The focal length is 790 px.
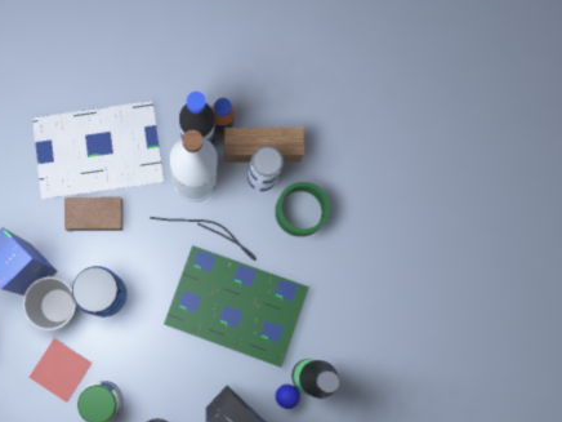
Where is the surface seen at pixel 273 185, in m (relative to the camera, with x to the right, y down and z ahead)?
(-0.014, -0.046, 1.432)

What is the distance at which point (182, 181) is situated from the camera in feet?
4.153

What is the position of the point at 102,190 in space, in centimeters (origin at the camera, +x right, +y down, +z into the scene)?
(-32.5, -3.8, 141.1)

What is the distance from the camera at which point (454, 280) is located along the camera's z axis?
4.764 feet

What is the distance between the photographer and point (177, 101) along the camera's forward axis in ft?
4.794

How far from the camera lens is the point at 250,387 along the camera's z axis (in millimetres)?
1386

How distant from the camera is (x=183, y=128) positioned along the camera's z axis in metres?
1.309

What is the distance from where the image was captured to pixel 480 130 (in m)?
1.504

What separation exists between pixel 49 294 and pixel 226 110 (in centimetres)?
45.6

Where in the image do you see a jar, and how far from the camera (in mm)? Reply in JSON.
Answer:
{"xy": [99, 403], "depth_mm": 1257}

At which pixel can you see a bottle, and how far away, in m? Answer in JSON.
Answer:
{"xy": [193, 167], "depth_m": 1.217}

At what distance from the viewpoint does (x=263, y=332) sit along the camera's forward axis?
139.2 cm

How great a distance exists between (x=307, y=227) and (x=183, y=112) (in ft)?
1.050

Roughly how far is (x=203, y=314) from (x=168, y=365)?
11.1cm

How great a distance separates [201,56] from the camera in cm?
148.0
